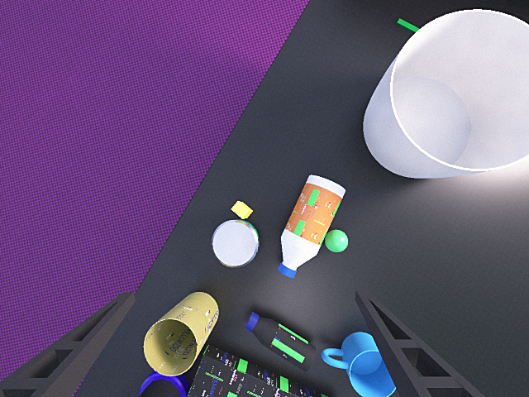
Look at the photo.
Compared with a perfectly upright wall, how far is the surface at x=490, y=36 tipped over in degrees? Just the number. 1
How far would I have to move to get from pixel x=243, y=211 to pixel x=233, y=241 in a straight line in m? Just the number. 0.06
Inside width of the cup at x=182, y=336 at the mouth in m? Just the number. 0.08
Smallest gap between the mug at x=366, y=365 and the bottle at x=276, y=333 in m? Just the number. 0.01
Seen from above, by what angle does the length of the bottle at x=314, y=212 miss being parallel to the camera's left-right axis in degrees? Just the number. 65
